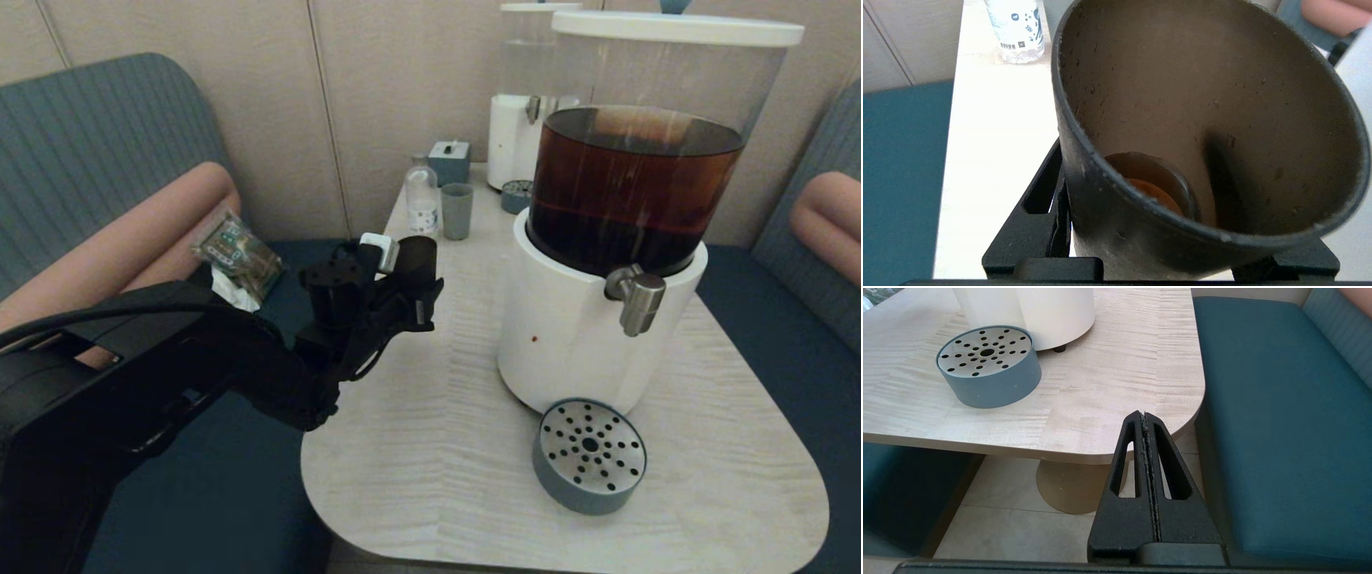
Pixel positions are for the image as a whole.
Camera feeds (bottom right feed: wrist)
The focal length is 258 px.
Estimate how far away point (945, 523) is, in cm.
97.6
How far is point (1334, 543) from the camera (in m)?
0.492
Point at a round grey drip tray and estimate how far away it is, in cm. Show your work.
Position in the image: (988, 366)
Edge pixels: (946, 379), (1036, 354)
Size in the image = sqrt((1036 - 946)^2 + (379 - 354)^2) = 93 px
True size: about 11.1 cm
Depth = focal length * true size / size in the image = 258 * 11.1 / 93 = 30.8 cm
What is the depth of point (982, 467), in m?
1.212
